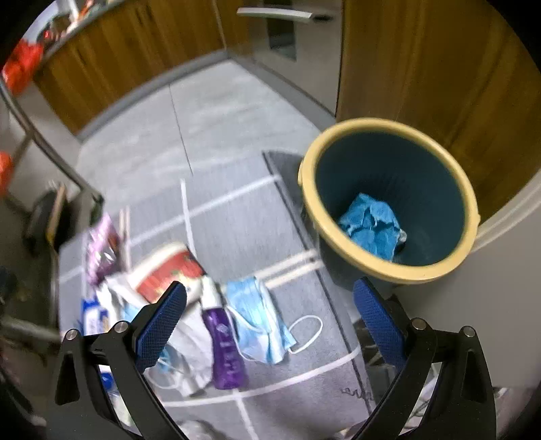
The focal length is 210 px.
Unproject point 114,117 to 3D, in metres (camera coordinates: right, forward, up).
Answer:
(-1.066, 0.973, 0.721)

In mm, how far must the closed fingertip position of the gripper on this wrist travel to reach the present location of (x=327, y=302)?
108

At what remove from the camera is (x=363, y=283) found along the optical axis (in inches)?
3.89

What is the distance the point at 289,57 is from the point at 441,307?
2.527 ft

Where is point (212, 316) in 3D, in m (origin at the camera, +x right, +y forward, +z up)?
(-0.060, 0.193, -0.095)

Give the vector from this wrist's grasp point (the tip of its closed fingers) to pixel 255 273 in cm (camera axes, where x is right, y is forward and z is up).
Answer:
(-1.9, 10.3, -2.0)

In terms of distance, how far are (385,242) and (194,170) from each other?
0.580m

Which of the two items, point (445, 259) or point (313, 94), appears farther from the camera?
point (313, 94)

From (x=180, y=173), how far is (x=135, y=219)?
15.05 inches

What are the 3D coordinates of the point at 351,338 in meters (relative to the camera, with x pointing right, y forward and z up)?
(0.086, 0.187, -0.123)

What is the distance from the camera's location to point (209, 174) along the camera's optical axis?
304 millimetres

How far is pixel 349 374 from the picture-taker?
0.547ft

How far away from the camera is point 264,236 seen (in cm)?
24.9

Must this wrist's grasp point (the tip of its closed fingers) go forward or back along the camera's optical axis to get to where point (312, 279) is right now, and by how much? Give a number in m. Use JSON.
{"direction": "forward", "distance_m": 0.089}

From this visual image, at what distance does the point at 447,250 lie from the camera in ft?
0.664

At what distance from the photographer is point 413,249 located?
0.365 m

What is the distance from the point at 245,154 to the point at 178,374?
601mm

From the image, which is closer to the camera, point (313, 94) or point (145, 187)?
point (313, 94)

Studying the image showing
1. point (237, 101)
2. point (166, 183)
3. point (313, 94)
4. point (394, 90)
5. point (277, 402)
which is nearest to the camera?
point (277, 402)

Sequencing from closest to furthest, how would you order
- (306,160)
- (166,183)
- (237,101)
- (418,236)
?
(306,160)
(418,236)
(166,183)
(237,101)

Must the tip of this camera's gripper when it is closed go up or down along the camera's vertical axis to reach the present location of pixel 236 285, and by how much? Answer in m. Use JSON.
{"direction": "down", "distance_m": 0.025}

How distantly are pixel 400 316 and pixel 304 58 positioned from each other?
641 millimetres

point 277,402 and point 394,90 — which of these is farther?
point 394,90

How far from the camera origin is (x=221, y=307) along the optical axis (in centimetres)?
20.5

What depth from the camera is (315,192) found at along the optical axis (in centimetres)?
23.0

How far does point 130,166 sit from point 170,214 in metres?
0.642

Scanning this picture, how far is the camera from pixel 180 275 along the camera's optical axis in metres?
0.215
